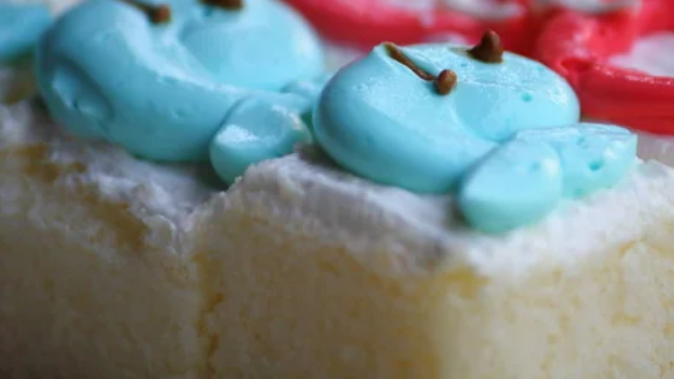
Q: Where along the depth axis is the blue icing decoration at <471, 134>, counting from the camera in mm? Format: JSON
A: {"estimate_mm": 194}
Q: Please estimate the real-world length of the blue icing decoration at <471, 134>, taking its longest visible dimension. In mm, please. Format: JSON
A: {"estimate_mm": 33}
